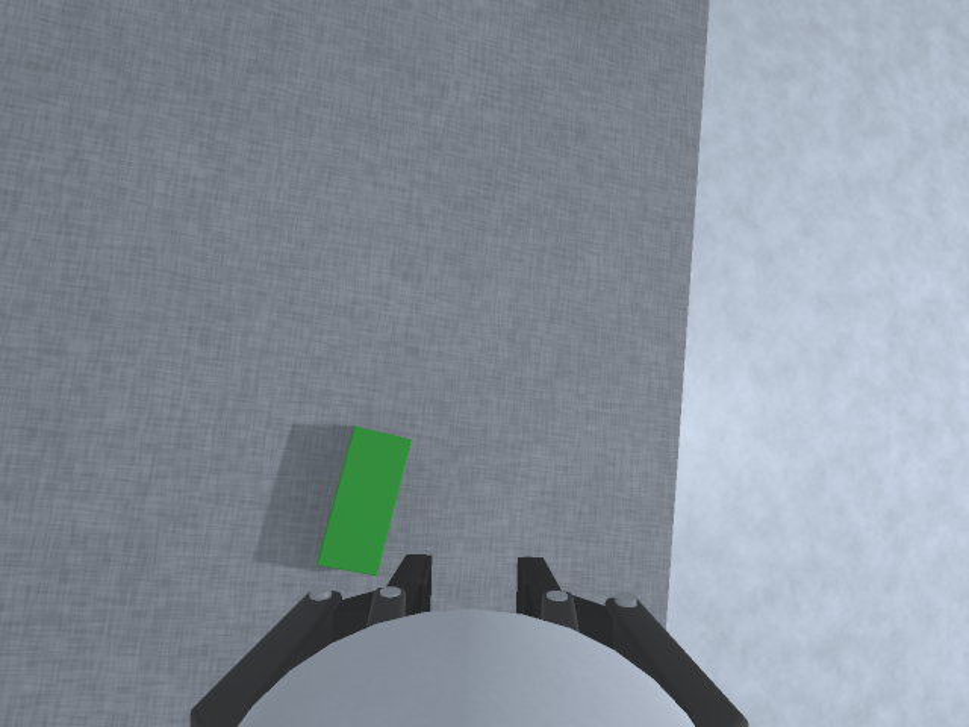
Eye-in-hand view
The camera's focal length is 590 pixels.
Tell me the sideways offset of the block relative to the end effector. The lateral shift required before the jaws line up with the block is 0.055 m left.
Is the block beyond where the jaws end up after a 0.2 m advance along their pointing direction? Nope.
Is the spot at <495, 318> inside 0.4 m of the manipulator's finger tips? Yep.
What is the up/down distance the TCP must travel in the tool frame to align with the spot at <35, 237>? For the arm to point straight at the spot at <35, 237>, its up/down shift in the gripper's own frame is 0.119 m up.
